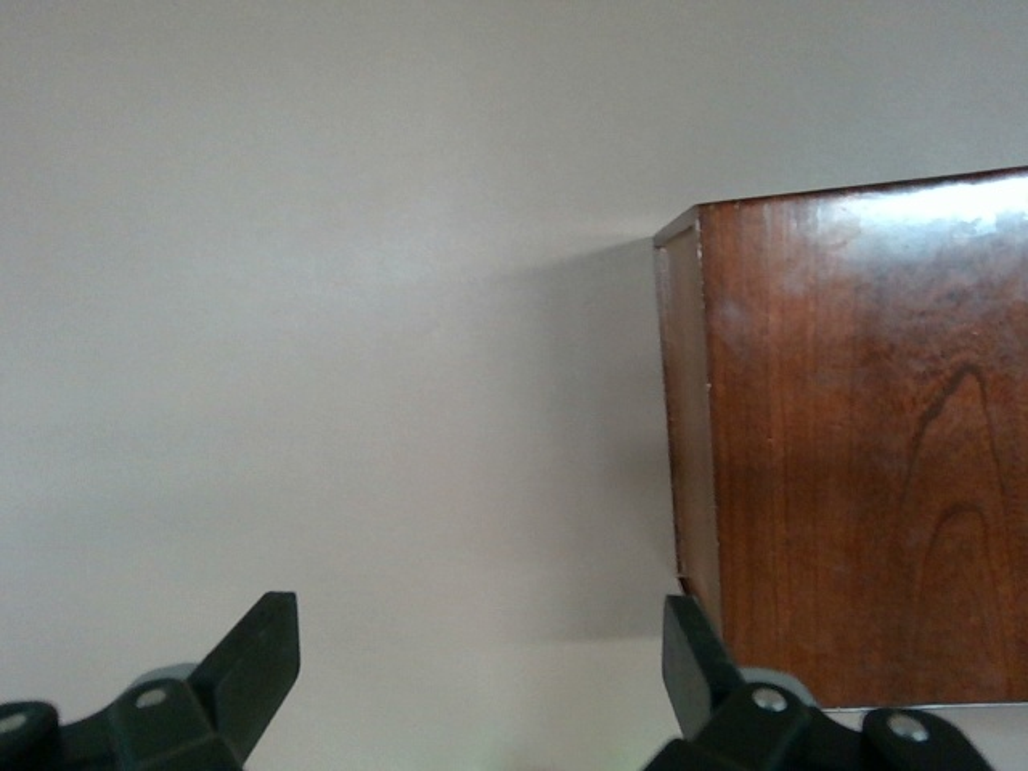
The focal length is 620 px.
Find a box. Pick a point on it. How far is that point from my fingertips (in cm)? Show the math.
Where the fingertips would meet: at (479, 627), depth ≈ 16.4 cm
Box: at (868, 436), depth ≈ 38.7 cm
Ahead = object depth - fingertip depth = 38.7 - 16.4 = 22.3 cm
Right of the fingertips ≈ 22.9 cm
Down from the fingertips ≈ -3.5 cm
Distance = √(ahead² + right² + down²) = √(22.3² + 22.9² + (-3.5)²) = 32.2 cm
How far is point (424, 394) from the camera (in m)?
0.622
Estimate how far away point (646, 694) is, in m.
0.650
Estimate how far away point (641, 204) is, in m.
0.577
